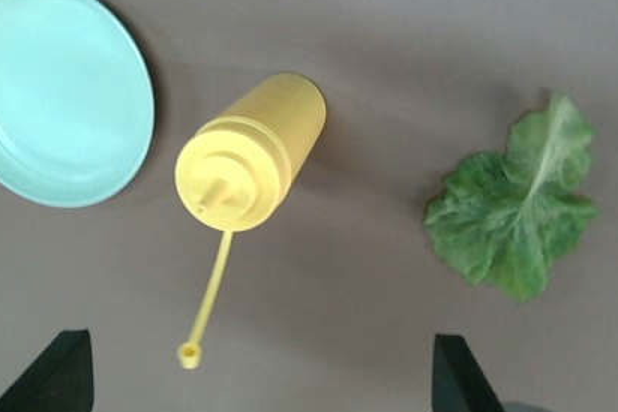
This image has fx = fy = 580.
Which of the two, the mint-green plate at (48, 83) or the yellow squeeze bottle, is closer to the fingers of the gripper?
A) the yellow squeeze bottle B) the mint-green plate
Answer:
A
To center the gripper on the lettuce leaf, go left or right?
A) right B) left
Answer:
A
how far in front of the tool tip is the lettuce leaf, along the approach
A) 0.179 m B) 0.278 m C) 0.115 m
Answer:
B
